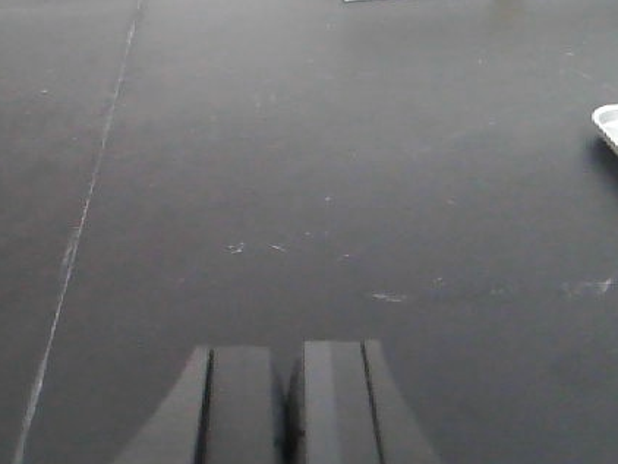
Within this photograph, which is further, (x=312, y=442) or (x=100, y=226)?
(x=100, y=226)

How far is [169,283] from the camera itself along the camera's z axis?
1.109 ft

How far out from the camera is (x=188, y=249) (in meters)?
0.357

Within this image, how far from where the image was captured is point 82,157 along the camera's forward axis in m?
0.428

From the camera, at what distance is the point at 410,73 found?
49.9cm

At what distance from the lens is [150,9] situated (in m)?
0.616

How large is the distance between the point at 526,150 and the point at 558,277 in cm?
10.9

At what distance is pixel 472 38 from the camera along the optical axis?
0.539 metres

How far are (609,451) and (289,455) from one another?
0.206m

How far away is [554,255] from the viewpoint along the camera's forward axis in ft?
1.132

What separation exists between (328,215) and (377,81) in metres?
0.155

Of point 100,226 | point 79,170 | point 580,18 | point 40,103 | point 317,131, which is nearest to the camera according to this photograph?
point 100,226

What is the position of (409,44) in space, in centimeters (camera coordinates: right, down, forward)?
(7.4, -13.9, 53.7)

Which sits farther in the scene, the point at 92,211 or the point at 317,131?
the point at 317,131

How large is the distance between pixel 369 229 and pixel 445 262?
0.043m

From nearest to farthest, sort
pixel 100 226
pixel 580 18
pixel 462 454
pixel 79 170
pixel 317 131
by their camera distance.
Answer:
1. pixel 462 454
2. pixel 100 226
3. pixel 79 170
4. pixel 317 131
5. pixel 580 18

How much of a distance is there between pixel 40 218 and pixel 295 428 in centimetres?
31.7

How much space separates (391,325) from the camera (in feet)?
1.026

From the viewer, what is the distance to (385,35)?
55.1cm

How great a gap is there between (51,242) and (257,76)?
0.675 ft

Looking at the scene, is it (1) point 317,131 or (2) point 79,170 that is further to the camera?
(1) point 317,131

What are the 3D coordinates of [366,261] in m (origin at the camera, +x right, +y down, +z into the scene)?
(0.027, 0.014, 0.346)

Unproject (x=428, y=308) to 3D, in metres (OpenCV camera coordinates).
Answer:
(0.052, 0.033, 0.320)
